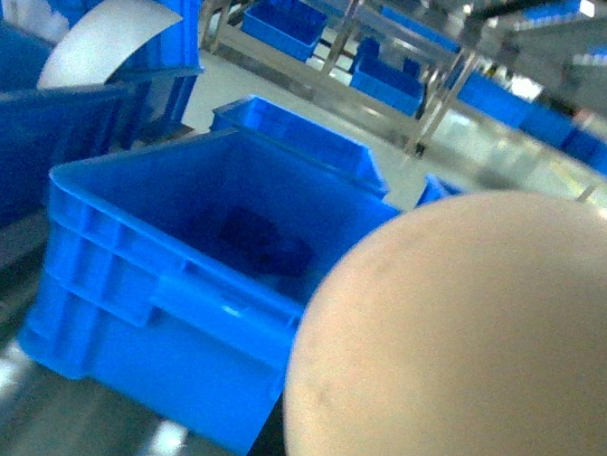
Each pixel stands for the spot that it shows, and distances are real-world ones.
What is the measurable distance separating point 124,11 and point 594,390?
0.753 m

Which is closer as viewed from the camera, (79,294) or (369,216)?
(79,294)

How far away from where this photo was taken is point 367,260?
8.3 centimetres

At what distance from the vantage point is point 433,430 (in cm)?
6.1

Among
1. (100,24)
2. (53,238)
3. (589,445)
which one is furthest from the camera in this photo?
(100,24)

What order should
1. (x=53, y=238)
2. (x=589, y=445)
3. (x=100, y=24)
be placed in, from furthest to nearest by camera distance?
(x=100, y=24)
(x=53, y=238)
(x=589, y=445)

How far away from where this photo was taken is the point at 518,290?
0.222ft

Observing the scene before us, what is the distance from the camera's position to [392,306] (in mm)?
73

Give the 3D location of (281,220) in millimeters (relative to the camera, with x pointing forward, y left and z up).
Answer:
(757, 37, 11)

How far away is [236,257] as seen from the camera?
70.7 centimetres

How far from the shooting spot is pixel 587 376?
0.196 ft

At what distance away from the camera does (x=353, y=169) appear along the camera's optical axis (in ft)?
3.703

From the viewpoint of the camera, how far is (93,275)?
34.2 centimetres

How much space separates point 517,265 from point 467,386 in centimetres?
2.1

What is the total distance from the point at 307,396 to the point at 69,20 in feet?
2.733

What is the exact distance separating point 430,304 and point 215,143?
60.9cm

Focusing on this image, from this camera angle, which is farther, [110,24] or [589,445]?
[110,24]

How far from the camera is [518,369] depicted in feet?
0.200

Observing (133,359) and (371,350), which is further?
(133,359)

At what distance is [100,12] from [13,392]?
1.757ft

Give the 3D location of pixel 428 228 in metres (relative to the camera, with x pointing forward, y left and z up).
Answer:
(0.081, -0.023, 0.000)

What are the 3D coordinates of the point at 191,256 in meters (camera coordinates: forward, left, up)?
(0.312, 0.077, -0.020)
